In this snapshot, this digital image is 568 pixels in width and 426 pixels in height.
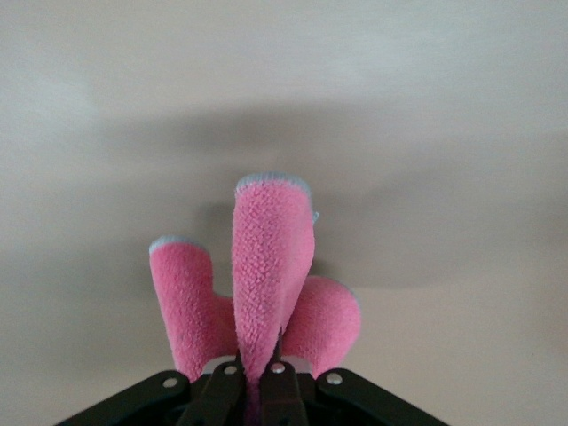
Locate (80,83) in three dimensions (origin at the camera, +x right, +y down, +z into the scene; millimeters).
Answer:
(-156, -99, 257)

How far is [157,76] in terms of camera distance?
0.25 metres

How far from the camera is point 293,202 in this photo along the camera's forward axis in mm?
145

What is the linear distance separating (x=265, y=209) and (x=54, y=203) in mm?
246

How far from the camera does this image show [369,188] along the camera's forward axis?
265 millimetres

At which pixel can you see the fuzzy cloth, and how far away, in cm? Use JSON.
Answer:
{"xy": [267, 276], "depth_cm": 13.4}

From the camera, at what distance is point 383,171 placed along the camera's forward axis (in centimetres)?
26.0

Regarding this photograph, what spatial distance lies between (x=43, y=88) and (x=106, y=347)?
245mm

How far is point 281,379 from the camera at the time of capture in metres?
0.11

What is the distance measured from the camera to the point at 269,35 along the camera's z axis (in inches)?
9.26

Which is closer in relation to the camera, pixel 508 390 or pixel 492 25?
pixel 492 25

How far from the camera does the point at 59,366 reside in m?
0.36

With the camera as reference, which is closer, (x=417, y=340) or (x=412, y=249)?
(x=412, y=249)

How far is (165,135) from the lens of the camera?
26.5cm

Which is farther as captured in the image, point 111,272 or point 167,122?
point 111,272

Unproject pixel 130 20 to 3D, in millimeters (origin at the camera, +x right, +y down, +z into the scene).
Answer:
(-110, -136, 240)

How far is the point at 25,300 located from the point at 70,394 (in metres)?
0.12

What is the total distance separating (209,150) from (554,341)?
33.5 cm
